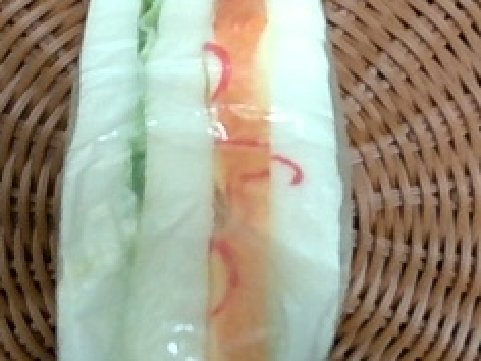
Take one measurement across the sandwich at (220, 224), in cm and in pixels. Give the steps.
Real size ≈ 4.8 cm
Edge pixels: (60, 224), (349, 224)
Size in the image = 349 − 60 = 289 px
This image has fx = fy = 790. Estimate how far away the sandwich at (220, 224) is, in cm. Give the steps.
Depth = focal length × real size ÷ size in the image = 790 × 4.8 ÷ 289 = 13.1 cm
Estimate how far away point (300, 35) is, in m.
0.14
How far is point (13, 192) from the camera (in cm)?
21.9
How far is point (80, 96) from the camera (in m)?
0.14
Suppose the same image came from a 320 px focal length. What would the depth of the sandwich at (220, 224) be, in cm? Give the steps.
Depth = focal length × real size ÷ size in the image = 320 × 4.8 ÷ 289 = 5.3 cm
